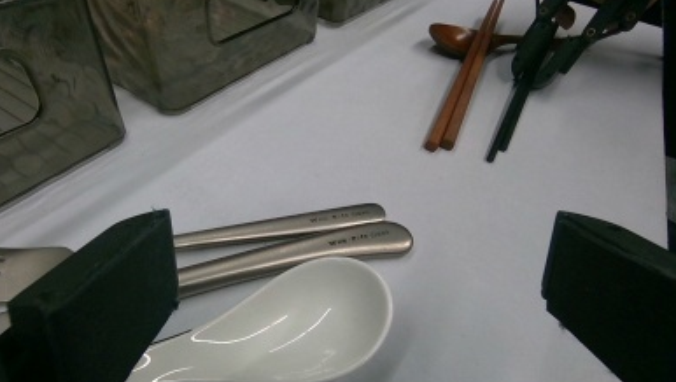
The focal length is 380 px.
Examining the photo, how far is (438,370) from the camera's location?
0.459 ft

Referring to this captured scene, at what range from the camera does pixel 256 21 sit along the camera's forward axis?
0.776 feet

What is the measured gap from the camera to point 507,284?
17.2 centimetres

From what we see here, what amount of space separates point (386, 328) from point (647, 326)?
0.074 m

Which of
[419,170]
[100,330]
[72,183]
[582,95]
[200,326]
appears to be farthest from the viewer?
[582,95]

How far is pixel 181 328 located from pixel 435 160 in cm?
16.0

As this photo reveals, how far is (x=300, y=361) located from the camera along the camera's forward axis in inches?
4.83

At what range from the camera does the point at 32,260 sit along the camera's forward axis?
0.466 feet

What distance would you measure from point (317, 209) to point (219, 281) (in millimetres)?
59

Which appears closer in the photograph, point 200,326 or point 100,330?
point 100,330

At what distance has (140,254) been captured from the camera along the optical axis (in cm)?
6.9

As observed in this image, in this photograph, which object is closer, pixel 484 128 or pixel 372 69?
pixel 484 128

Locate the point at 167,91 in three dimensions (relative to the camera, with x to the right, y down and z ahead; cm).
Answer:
(-9.5, -5.5, 20.8)

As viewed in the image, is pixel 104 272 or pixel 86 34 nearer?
pixel 104 272

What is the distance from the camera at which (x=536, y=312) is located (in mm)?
164

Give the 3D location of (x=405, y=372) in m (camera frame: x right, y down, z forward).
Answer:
(0.024, 0.066, 0.138)

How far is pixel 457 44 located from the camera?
31.0cm

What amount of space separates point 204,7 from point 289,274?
148mm

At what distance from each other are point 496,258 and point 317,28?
0.238 metres

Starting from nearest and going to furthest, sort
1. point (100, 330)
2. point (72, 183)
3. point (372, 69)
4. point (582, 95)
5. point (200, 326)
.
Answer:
point (100, 330) → point (200, 326) → point (72, 183) → point (372, 69) → point (582, 95)

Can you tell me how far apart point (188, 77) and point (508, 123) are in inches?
8.07

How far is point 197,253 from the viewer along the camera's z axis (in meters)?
0.157

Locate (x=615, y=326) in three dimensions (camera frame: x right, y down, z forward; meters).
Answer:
(0.051, 0.025, 0.070)
